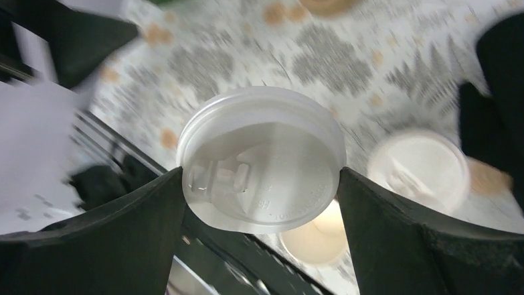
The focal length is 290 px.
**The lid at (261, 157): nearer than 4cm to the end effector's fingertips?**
Yes.

